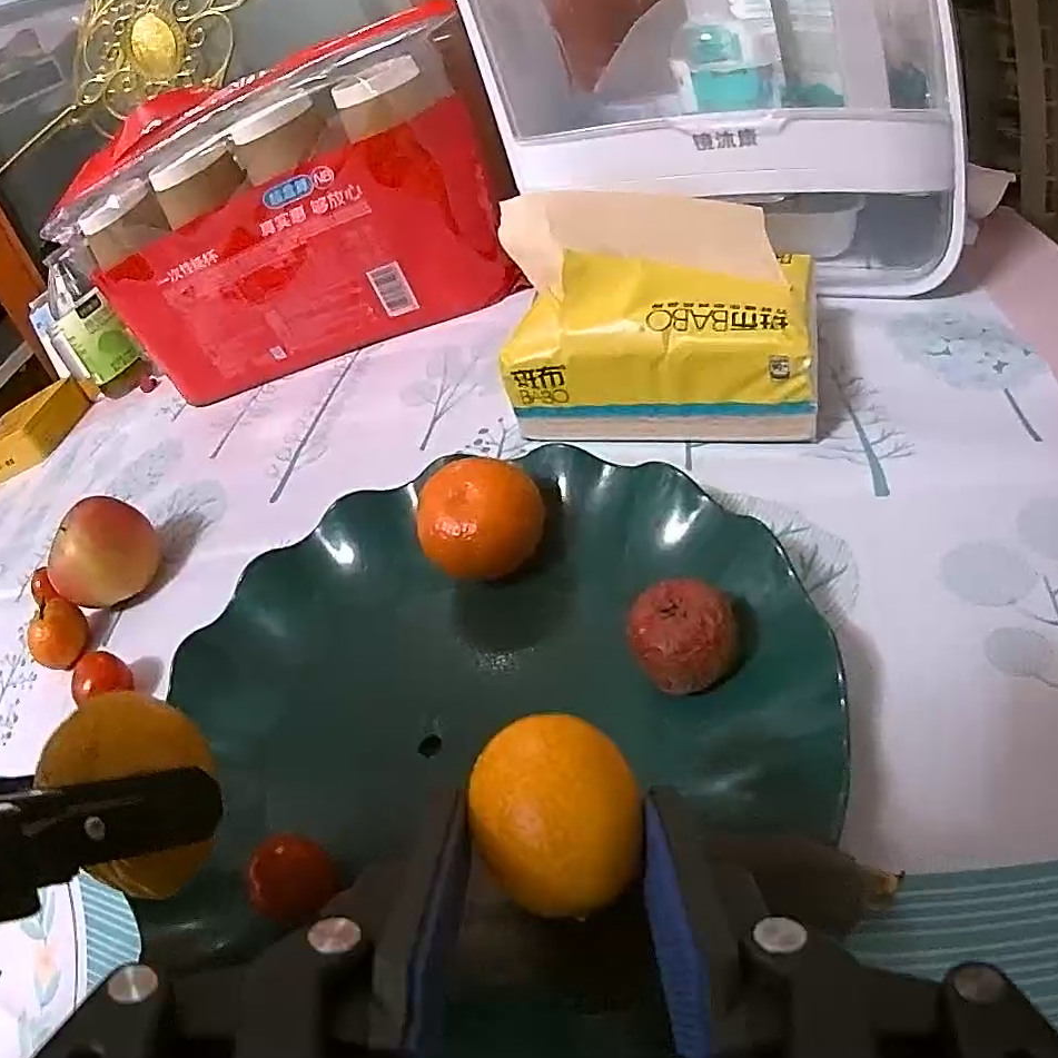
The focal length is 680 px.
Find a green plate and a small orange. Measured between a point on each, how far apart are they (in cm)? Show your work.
Green plate: pixel (355, 679), depth ≈ 24.3 cm
Small orange: pixel (478, 518), depth ≈ 22.9 cm
Difference in the image plane ≈ 7.3 cm
Depth difference = 24.3 - 22.9 = 1.4 cm
Straight-line distance = sqrt(difference in the image plane^2 + depth difference^2) = sqrt(7.3^2 + 1.4^2) = 7.4 cm
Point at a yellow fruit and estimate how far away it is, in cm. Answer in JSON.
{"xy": [119, 734], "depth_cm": 14.4}
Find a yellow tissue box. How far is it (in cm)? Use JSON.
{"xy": [645, 347], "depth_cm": 25.2}
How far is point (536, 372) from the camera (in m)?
0.275
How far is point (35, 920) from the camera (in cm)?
21.7
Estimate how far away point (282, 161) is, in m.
0.320
